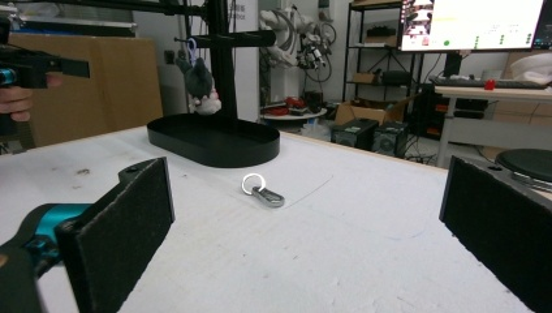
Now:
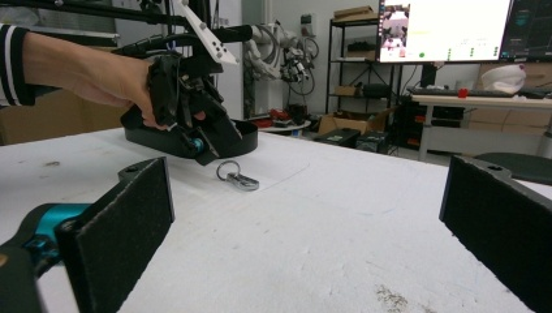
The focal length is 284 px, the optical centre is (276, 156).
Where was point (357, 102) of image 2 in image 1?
[375, 89]
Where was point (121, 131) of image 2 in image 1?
[144, 132]
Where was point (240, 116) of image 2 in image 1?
[256, 107]
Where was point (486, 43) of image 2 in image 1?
[518, 30]
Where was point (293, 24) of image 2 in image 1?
[310, 8]
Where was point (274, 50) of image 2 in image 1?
[290, 36]
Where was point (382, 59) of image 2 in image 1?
[403, 47]
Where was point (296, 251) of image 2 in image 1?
[326, 282]
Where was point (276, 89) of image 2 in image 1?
[292, 76]
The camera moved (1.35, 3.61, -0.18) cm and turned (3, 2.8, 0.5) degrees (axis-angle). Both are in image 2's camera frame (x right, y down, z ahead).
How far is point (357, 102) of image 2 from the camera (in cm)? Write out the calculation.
Match in image 1: (375, 89)
Lens distortion: small
Corrected for the turn = (375, 89) rotated by (-3, -2.8, -0.5) degrees = (358, 105)
Parallax in y = 105 - 102 = 3 px, too small to triangulate
Depth ≈ 327.5 cm
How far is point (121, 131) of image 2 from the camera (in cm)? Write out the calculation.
Match in image 1: (144, 132)
Lens distortion: small
Corrected for the turn = (144, 132) rotated by (-3, -2.8, -0.5) degrees = (127, 148)
Parallax in y = 148 - 131 = 17 px
Pixels from centre = 148 - 156 = -8 px
Depth = (focal length × move down - pixels from centre × move ahead) / parallax = (284 × 3.61 - (-8) × (-0.18)) / 17 = (1025.24 - 1.44) / 17 = 1023.8 / 17 = 60.2 cm
